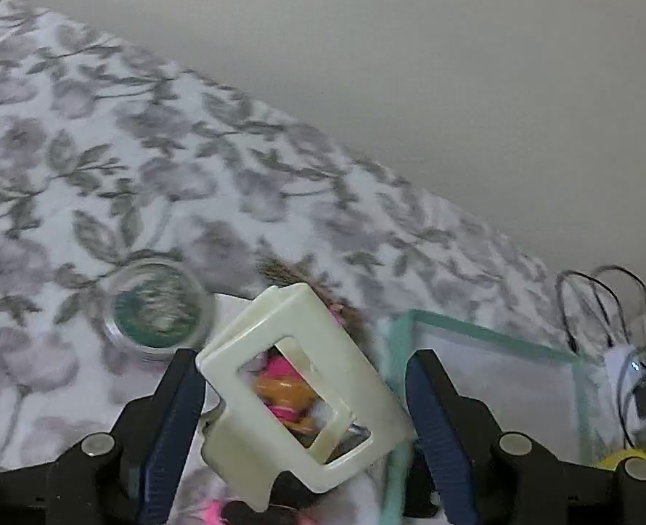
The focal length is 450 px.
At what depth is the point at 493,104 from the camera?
1.456 feet

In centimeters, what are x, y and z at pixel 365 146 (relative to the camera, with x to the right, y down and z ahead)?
(5.1, -13.8, 51.7)

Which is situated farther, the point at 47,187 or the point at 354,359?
the point at 47,187

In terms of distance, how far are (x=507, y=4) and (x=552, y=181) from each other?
8.92 inches

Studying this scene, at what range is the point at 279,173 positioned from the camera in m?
0.417

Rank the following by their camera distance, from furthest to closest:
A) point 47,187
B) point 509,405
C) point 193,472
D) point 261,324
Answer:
point 509,405 → point 47,187 → point 193,472 → point 261,324

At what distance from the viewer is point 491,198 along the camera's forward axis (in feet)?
1.753

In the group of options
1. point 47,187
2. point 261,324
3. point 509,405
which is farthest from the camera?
point 509,405

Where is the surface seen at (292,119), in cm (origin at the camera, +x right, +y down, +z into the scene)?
(-3.3, -15.5, 46.6)

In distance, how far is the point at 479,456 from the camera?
0.072 meters

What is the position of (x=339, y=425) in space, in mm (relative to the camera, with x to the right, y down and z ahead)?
(5, 45, 117)

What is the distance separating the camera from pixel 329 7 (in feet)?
1.327

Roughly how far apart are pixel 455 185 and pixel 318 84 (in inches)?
8.17

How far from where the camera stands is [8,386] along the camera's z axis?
22.5 cm

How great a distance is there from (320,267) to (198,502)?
212 millimetres

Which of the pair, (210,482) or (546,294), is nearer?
(210,482)

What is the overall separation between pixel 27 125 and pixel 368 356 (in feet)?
1.184

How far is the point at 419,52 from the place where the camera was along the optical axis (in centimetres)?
42.1

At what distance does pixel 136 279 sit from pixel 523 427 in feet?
1.180

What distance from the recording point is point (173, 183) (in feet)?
1.186

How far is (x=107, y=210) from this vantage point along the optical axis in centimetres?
32.0

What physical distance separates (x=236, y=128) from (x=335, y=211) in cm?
13.1
